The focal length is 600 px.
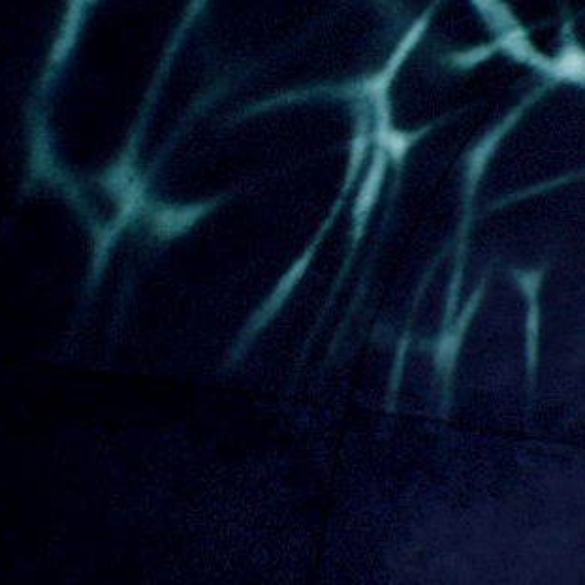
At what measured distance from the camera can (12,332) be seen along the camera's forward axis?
2.39m

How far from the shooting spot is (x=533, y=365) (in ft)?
9.83

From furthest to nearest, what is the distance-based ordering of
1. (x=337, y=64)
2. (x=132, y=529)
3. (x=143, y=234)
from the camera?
1. (x=132, y=529)
2. (x=143, y=234)
3. (x=337, y=64)

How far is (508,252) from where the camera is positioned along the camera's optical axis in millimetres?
2746

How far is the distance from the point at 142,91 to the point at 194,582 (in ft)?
6.61

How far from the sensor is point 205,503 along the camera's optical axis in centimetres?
278

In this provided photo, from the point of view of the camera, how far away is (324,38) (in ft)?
6.54

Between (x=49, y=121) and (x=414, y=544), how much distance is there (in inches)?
96.4

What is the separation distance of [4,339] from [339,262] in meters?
1.37

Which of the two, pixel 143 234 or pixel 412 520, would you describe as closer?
pixel 143 234

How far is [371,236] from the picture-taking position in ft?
8.69

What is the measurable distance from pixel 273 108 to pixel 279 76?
0.13 m

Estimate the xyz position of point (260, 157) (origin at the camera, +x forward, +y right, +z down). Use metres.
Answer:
(2.31, -0.13, -0.54)

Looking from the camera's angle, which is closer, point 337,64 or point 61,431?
point 337,64

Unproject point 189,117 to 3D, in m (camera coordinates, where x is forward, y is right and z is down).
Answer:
(2.16, -0.39, -0.66)

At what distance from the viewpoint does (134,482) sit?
266cm

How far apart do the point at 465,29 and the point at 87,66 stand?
1.33 meters

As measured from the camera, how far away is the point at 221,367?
271cm

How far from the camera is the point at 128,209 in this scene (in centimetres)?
233

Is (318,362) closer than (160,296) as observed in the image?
No

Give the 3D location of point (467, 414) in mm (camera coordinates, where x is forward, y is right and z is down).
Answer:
(3033, 839, 552)

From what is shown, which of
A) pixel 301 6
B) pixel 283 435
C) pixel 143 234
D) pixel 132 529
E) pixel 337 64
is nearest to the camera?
pixel 301 6

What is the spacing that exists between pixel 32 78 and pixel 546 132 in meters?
1.96
